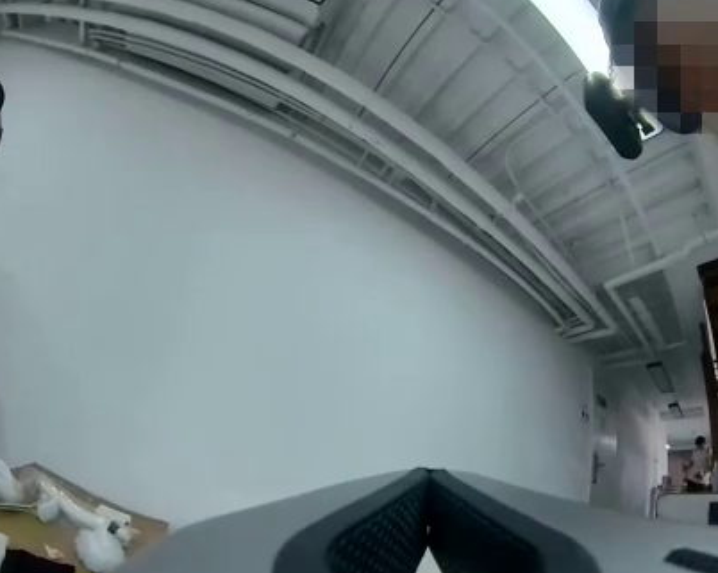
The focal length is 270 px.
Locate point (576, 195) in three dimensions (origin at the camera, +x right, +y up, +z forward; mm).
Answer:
(1398, 687, 1448)

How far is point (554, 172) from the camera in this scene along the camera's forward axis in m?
1.414

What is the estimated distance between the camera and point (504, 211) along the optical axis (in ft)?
4.670

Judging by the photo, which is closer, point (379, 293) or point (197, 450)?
point (197, 450)

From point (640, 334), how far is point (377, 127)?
9.517 ft

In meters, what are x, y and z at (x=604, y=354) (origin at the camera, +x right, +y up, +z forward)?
(2.852, -0.694, 2.276)

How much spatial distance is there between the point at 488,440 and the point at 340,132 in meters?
1.984

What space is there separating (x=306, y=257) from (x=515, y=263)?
1499 millimetres

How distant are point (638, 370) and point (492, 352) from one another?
3.054 metres

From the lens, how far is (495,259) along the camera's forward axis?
1.718 metres

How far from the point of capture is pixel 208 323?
3.399ft

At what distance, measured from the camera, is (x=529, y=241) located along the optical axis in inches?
62.09

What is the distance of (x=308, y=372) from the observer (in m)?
1.103

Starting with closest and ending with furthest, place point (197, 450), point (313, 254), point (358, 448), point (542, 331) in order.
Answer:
point (197, 450) → point (358, 448) → point (313, 254) → point (542, 331)

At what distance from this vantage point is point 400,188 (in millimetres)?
1670

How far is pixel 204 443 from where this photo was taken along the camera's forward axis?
2.775 feet

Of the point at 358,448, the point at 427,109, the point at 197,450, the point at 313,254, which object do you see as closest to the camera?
the point at 197,450

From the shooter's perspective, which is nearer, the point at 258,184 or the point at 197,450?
the point at 197,450

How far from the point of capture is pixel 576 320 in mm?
1963

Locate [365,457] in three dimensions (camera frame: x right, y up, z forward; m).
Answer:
(0.001, -0.730, 1.020)

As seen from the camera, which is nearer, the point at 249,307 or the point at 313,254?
the point at 249,307

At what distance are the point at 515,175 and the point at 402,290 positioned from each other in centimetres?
108.8

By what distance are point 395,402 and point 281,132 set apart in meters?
1.546
